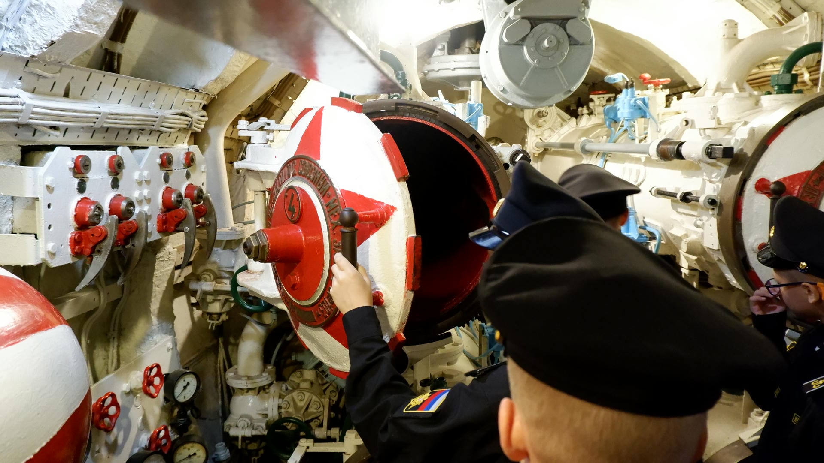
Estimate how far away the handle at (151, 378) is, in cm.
138.5
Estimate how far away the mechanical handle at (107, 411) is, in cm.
121.2
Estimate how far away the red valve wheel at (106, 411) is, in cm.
121.2
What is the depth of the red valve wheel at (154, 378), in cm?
138.5
